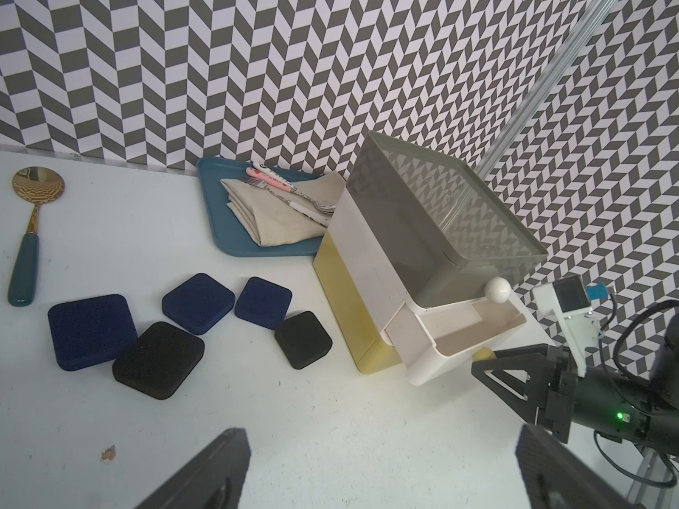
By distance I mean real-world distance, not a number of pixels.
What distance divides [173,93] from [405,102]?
39.4 centimetres

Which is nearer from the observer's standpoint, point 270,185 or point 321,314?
point 321,314

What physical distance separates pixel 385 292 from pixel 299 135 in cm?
35.3

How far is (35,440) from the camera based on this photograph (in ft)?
0.796

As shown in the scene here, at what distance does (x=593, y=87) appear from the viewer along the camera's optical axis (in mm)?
587

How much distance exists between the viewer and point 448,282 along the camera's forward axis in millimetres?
267

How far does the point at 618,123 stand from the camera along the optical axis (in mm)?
554

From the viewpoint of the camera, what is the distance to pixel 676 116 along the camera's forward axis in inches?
19.12

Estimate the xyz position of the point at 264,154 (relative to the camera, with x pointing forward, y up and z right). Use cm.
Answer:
(54.4, 16.8, -13.1)

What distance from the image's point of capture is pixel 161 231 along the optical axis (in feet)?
1.382

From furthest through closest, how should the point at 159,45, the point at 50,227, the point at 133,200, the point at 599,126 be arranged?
the point at 599,126
the point at 133,200
the point at 159,45
the point at 50,227

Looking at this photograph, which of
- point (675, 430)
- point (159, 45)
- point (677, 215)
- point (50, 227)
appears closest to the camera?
point (675, 430)

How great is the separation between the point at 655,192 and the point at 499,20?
0.437 m

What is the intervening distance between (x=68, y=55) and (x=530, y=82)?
0.824 metres

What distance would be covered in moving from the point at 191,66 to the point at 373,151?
285 millimetres

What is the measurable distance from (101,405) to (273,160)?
0.420 meters

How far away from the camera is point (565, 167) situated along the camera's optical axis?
0.637 m

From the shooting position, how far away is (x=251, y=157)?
53.9 cm

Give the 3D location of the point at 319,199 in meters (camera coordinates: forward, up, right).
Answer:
(0.567, 0.096, -0.034)

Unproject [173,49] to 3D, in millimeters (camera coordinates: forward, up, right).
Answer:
(406, 243, -208)

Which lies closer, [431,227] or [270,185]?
[431,227]

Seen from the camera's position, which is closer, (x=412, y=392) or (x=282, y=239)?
(x=412, y=392)

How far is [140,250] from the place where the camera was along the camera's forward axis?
390 mm
